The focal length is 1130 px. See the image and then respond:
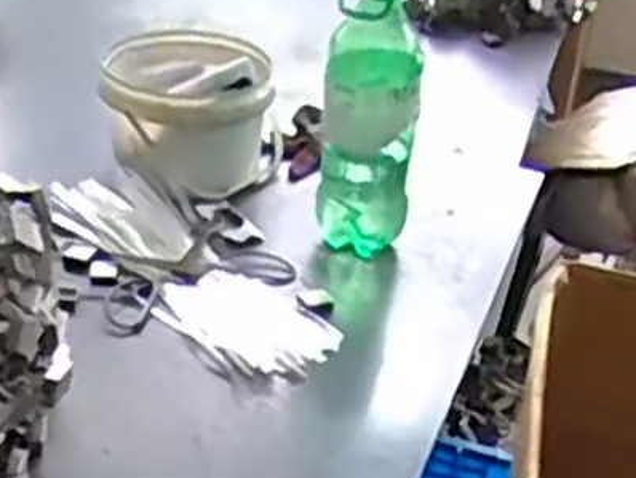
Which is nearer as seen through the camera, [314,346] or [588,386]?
[314,346]

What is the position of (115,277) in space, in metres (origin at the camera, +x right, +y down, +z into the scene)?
(-0.214, 0.041, 1.202)

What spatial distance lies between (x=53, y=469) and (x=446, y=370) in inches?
16.31

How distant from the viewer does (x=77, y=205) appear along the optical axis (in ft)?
4.332

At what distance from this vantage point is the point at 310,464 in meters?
0.968

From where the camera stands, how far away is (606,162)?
187.9 cm

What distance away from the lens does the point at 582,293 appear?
1.247 meters

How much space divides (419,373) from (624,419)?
0.393 meters

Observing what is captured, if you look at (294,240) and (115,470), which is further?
(294,240)

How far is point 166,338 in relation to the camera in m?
1.120

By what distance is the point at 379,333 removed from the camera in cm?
119.5

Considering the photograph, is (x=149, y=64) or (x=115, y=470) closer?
(x=115, y=470)

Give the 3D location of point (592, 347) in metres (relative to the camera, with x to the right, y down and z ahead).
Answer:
(0.321, 0.127, 1.323)

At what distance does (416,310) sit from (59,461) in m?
0.448

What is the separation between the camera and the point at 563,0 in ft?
7.738

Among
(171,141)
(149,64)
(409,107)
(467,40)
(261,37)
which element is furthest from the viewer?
(261,37)

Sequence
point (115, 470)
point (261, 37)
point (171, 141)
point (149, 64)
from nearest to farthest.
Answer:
point (115, 470), point (171, 141), point (149, 64), point (261, 37)

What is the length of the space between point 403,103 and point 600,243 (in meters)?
0.813

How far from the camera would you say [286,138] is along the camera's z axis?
154.6cm

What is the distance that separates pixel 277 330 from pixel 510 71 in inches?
47.89

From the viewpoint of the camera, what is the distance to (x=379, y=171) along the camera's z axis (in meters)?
1.248

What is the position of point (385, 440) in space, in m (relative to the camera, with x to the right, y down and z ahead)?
(0.064, 0.188, 1.055)

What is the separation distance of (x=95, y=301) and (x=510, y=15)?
1.297 metres
